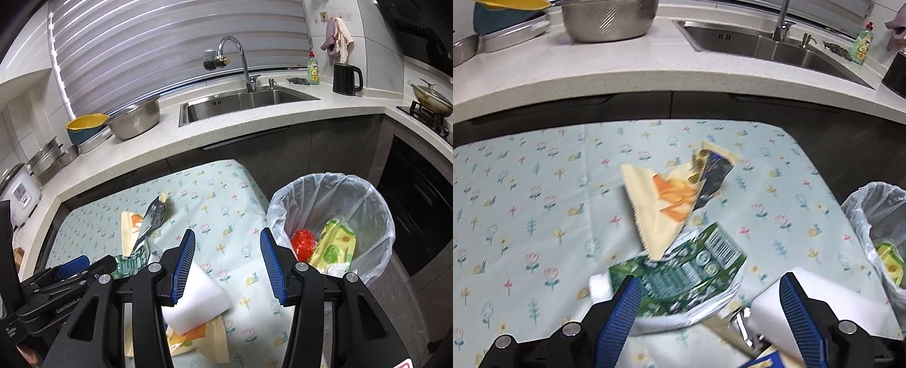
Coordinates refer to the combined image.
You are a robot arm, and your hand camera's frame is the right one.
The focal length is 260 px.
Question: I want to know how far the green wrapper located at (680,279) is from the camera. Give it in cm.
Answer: That's 20.1 centimeters.

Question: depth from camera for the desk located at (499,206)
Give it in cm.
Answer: Maybe 26.6 centimeters.

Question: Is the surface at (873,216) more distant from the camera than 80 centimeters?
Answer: no

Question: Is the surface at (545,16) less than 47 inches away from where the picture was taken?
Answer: yes

